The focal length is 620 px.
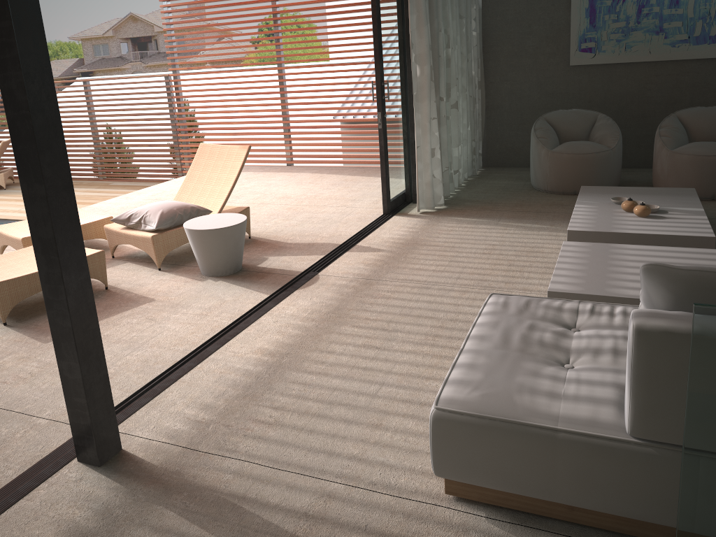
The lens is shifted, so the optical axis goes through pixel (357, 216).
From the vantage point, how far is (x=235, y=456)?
246cm

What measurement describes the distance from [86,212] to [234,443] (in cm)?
394

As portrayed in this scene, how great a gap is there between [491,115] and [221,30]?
13.7ft

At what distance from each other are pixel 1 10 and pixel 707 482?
7.88ft

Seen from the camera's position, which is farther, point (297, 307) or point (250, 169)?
point (250, 169)

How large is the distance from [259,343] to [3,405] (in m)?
1.27

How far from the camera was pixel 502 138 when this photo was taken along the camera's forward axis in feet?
25.8

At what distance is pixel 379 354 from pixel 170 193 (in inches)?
210

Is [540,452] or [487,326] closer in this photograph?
[540,452]

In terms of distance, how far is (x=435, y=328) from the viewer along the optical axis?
3480mm

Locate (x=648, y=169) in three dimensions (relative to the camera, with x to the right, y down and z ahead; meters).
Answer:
(3.40, -0.55, 7.23)

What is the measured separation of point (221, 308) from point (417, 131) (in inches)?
107

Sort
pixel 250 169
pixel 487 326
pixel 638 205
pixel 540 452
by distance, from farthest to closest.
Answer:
pixel 250 169, pixel 638 205, pixel 487 326, pixel 540 452

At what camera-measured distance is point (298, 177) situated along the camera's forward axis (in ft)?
27.3

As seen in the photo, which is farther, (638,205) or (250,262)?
(250,262)

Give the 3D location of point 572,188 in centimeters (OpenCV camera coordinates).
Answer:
(216, -28, 624)

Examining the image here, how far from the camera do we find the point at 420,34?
18.4 feet

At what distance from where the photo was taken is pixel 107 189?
32.7ft

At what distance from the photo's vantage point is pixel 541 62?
7.44 meters

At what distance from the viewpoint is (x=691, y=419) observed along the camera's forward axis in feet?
4.32

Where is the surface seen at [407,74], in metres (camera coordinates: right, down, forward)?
(0.48, -1.39, 6.05)

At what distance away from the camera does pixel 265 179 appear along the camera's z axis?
27.3 ft

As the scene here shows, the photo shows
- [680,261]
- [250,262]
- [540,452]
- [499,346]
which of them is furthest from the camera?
[250,262]
